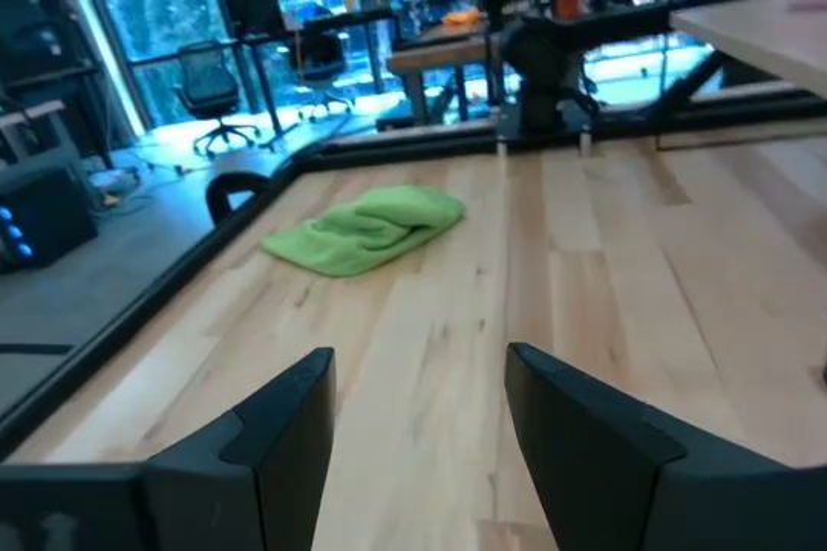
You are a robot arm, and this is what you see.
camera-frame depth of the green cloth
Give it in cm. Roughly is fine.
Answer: 47
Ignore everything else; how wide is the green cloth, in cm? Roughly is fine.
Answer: 6
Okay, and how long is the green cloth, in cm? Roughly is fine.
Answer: 17
